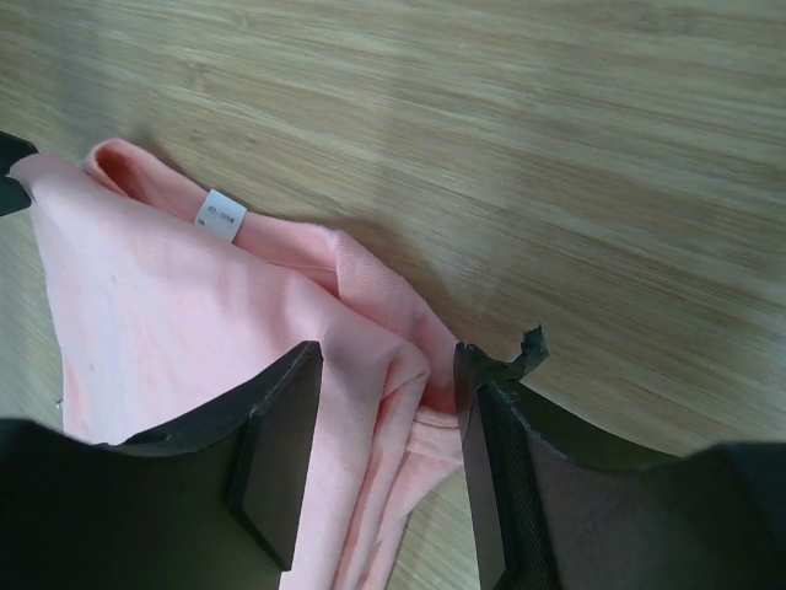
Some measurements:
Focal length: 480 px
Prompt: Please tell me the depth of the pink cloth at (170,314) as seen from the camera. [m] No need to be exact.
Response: 0.20

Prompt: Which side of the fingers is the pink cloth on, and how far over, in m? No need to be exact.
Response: left 0.09

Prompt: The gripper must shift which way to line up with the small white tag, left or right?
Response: left

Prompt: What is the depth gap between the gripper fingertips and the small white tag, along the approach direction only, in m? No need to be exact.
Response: 0.08

